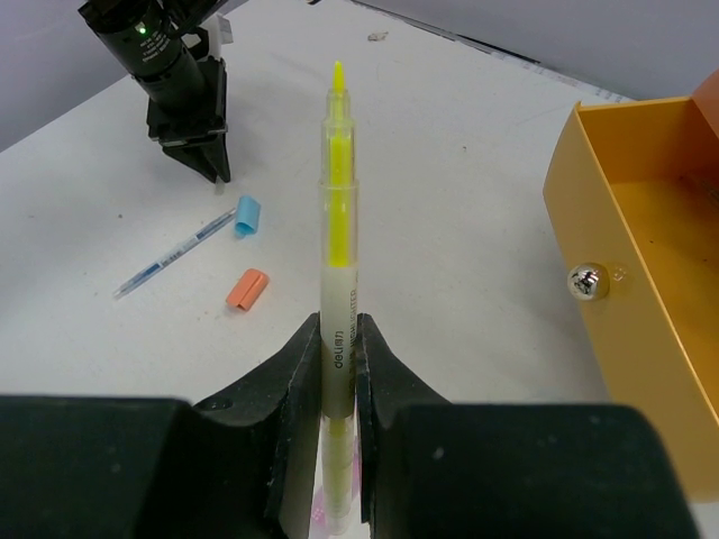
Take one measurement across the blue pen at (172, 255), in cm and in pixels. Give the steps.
Physical size ≈ 15.4 cm
Endpoints: (114, 297), (235, 211)
Size in pixels = √((235 − 114)² + (297 − 211)²) = 148 px
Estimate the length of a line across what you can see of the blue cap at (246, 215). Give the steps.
Physical size ≈ 4.5 cm
Endpoints: (244, 236), (249, 196)
Size in pixels = √((249 − 244)² + (236 − 196)²) = 40 px
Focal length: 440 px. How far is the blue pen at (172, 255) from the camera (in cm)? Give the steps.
Depth = focal length × physical size ÷ size in pixels = 440 × 15.4 ÷ 148 = 45.8 cm
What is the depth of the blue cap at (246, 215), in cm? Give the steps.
Depth = focal length × physical size ÷ size in pixels = 440 × 4.5 ÷ 40 = 49.5 cm
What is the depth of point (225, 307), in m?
0.431
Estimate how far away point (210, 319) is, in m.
0.425
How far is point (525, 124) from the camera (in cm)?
51.8
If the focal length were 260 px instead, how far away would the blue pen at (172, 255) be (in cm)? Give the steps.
Depth = focal length × physical size ÷ size in pixels = 260 × 15.4 ÷ 148 = 27.1 cm
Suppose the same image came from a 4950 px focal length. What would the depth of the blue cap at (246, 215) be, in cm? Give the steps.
Depth = focal length × physical size ÷ size in pixels = 4950 × 4.5 ÷ 40 = 556.9 cm
